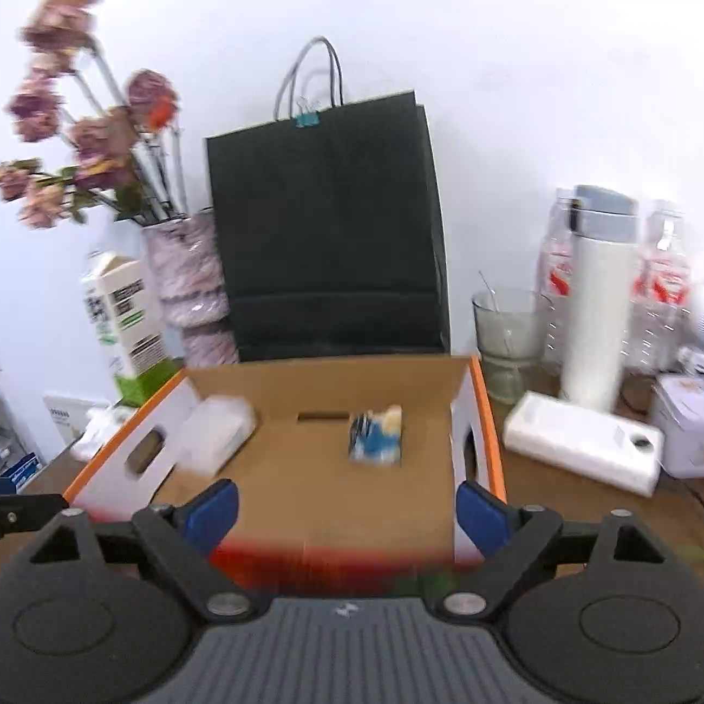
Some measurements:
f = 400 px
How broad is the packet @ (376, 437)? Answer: about 4.7 cm
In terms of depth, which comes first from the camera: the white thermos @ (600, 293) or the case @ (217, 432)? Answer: the white thermos
